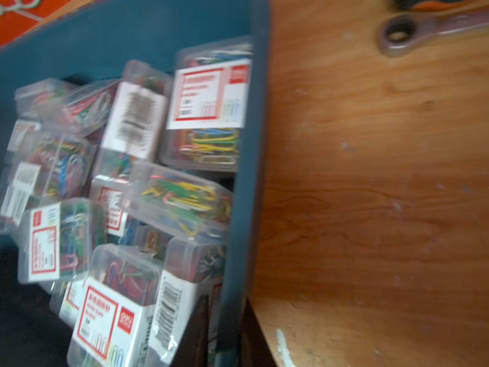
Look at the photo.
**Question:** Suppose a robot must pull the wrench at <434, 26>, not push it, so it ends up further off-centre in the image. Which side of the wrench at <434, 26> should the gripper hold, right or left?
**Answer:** right

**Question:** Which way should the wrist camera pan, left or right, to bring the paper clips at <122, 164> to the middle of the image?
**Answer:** left

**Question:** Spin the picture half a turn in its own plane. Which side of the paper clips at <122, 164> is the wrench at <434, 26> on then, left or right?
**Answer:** left

